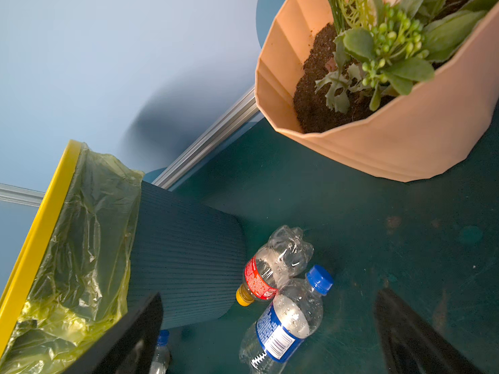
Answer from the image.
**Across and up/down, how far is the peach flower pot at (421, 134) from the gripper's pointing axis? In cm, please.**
11.5 centimetres to the right, then 3.9 centimetres up

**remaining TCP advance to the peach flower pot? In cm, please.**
Roughly 9.1 centimetres

